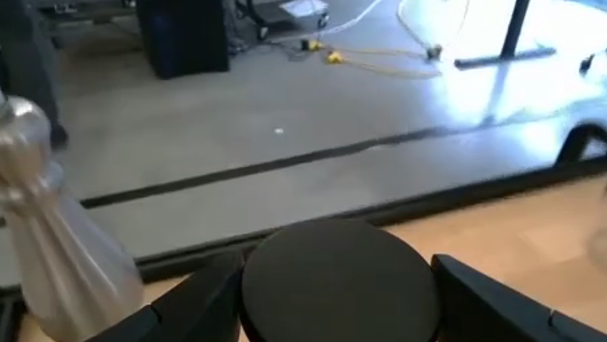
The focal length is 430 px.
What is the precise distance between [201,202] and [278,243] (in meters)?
1.765

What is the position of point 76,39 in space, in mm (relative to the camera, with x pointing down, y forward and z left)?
(-1013, 3346, 1749)

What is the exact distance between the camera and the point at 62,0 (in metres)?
2.507

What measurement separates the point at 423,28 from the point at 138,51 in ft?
7.052

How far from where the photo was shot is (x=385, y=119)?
92.71 inches

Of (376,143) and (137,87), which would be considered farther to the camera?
(137,87)

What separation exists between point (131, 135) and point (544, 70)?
2562 mm

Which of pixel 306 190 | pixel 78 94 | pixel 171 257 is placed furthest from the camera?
pixel 78 94

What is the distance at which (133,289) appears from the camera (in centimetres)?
24.8

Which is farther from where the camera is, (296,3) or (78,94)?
(296,3)

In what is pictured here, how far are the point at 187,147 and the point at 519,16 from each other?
7.399 feet

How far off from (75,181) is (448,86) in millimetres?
2124

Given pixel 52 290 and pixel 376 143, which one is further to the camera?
pixel 376 143

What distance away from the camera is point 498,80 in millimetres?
2730

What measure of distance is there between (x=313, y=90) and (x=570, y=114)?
1425 millimetres

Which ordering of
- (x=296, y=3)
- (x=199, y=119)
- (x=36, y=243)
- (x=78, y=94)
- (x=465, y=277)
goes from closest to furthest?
(x=465, y=277) < (x=36, y=243) < (x=199, y=119) < (x=78, y=94) < (x=296, y=3)

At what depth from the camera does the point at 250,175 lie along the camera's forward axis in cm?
196.0

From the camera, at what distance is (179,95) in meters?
2.602

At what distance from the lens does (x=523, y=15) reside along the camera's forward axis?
2842 millimetres

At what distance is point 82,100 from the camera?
2.563 m

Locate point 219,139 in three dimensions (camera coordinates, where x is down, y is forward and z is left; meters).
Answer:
(-0.157, 2.203, 0.424)

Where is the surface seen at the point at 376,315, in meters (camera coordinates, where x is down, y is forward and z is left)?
(0.030, 0.089, -0.015)

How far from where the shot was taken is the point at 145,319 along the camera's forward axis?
6.7 cm
